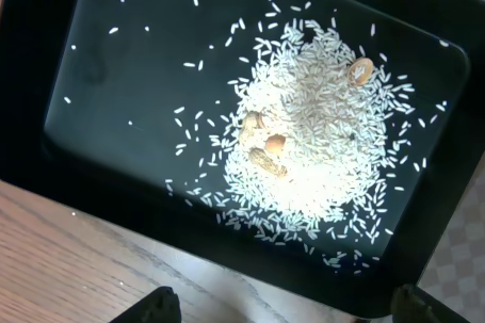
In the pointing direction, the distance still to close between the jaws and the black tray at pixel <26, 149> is 0.14 m.
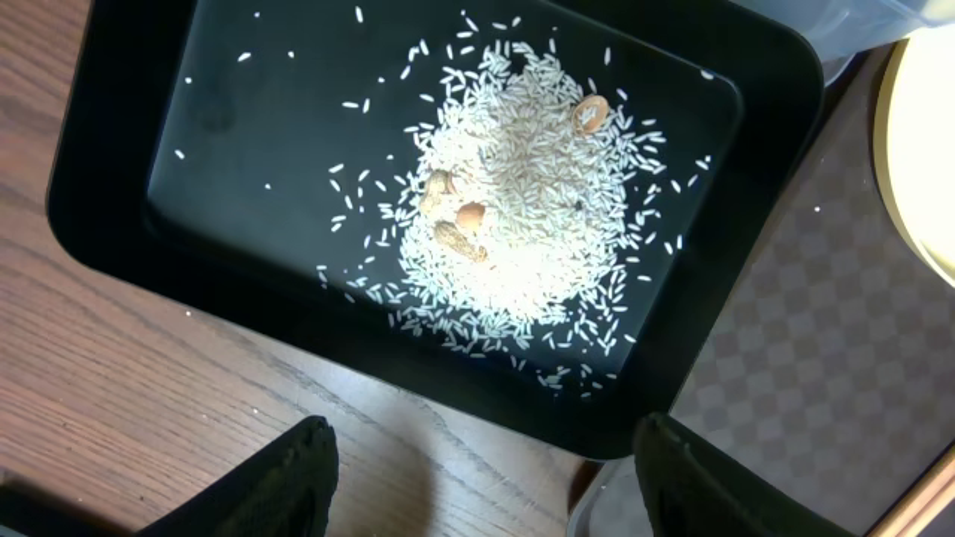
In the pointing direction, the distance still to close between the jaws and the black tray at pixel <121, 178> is 0.14 m.
